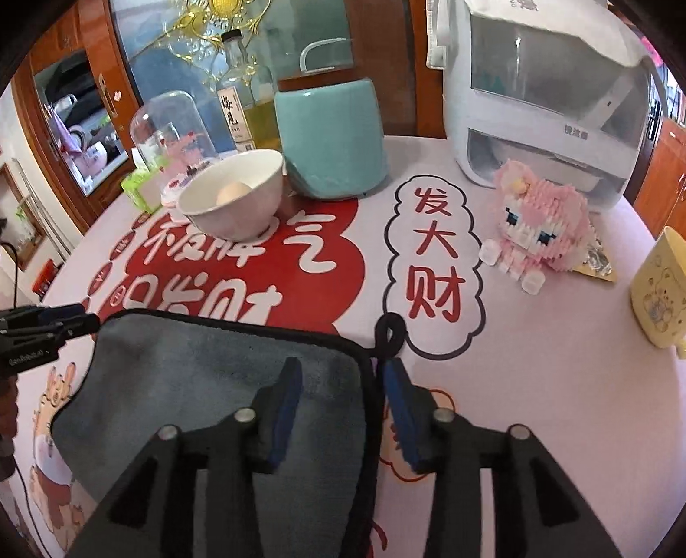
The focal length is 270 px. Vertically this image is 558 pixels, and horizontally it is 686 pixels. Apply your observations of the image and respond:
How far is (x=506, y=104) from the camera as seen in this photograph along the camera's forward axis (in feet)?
0.559

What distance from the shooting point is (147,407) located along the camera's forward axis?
0.453 feet

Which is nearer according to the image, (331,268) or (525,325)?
(525,325)

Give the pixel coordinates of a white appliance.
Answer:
(546,97)

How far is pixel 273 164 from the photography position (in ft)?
0.791

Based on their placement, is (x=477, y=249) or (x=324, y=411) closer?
(x=324, y=411)

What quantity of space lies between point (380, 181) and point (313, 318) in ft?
0.558

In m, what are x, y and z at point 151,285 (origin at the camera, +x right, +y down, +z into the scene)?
(-0.212, 0.004, 0.238)

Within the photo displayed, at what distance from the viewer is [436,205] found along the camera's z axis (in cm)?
25.1

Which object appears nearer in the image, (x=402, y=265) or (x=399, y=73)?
(x=402, y=265)

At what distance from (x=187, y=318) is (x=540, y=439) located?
27.2 cm

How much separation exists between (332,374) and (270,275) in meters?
0.114

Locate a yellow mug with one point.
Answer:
[661,288]

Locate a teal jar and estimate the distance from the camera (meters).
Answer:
[331,140], 0.219 meters

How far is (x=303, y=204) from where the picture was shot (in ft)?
0.920

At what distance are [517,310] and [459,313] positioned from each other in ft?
0.161

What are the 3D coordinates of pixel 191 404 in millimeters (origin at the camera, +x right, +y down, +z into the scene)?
(-100, 81, 140)

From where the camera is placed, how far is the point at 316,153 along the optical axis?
0.229 meters

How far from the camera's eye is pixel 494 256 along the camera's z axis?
18.9cm

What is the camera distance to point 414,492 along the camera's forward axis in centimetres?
10.5
